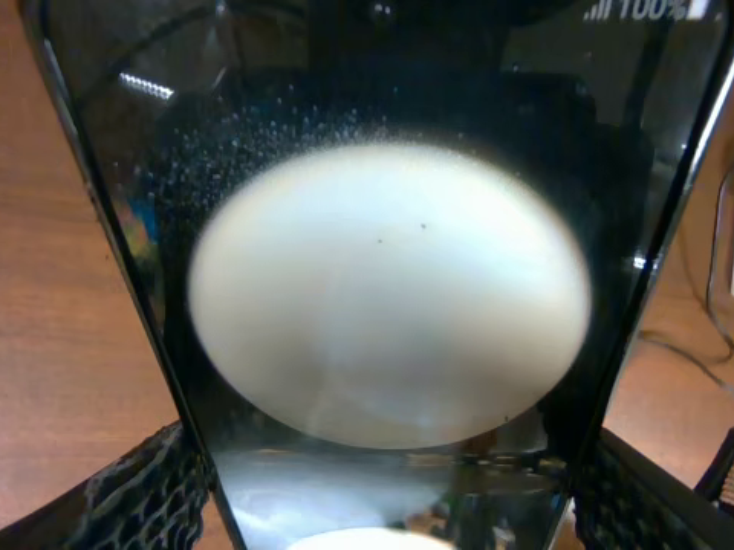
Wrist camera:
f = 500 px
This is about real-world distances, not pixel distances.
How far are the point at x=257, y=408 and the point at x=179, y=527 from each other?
0.025 m
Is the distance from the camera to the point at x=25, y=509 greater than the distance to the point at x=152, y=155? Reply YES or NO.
YES
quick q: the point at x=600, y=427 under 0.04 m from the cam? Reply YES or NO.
NO
